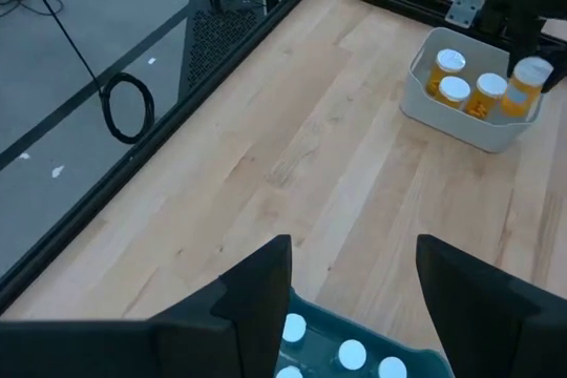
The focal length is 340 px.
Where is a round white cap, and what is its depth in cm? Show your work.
Pixel: (351, 350)
Opposite edges: (338, 354), (365, 354)
Apparent size = 365 - 338 = 27 px
True size ≈ 2.6 cm
Distance from the camera = focal length × true size / apparent size = 340 × 2.6 / 27 = 32.7 cm
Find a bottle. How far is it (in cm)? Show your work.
Pixel: (533, 69)
Opposite edges: (508, 115), (539, 57)
Apparent size = √((539 - 508)² + (115 - 57)²) = 66 px
True size ≈ 8.3 cm
Distance from the camera = focal length × true size / apparent size = 340 × 8.3 / 66 = 42.8 cm
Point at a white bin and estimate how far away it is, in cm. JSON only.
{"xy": [488, 134], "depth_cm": 49.8}
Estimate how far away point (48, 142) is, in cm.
144.2
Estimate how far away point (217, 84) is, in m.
0.56
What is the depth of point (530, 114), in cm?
49.1
